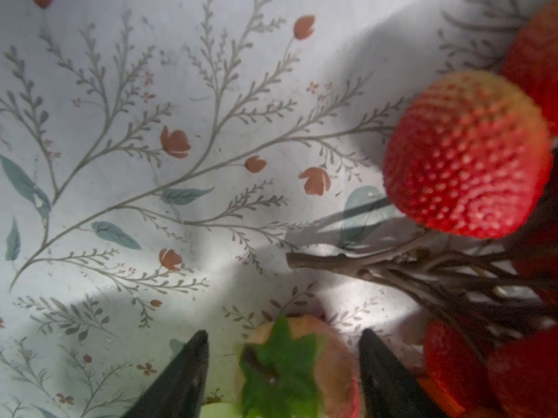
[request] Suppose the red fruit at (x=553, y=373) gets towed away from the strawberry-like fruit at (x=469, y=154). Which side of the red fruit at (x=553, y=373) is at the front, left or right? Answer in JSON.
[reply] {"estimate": "right"}
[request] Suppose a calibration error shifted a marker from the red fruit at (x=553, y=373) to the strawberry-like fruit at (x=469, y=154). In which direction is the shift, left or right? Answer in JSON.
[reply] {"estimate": "left"}
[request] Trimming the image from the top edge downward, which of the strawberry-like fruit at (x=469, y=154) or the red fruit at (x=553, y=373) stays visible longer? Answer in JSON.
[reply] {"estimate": "the red fruit"}
